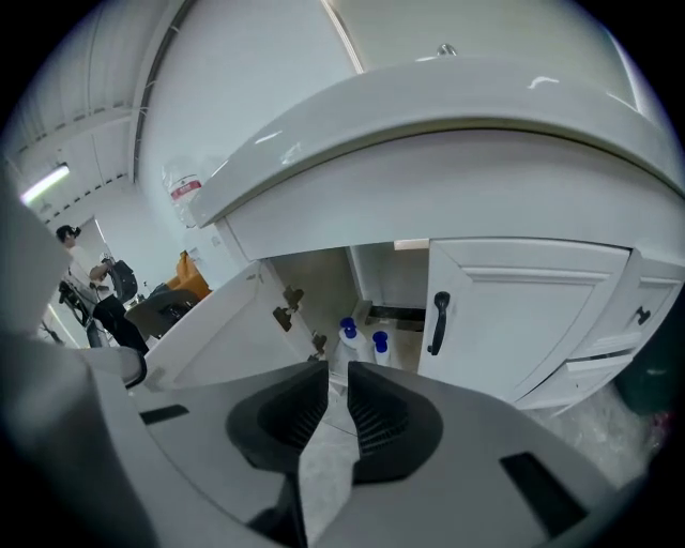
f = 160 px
- distance camera to pixel (429, 214): 0.125 meters.
- proximity winner pixel (424, 258) vs pixel (307, 346): Pixel (307, 346).
- depth of pixel (293, 151): 0.110 meters.
- pixel (367, 149) camera depth: 0.109 meters.
- pixel (379, 135) depth: 0.090 meters.
- pixel (255, 162) depth (from camera): 0.124 meters.
- range pixel (379, 135) to pixel (424, 258): 0.596 meters.
